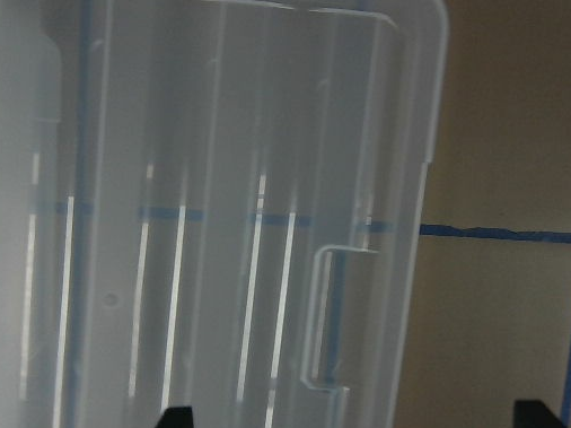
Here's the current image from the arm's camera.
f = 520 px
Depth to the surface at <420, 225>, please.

~49 cm

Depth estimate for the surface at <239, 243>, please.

~49 cm

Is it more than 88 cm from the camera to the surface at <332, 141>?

no

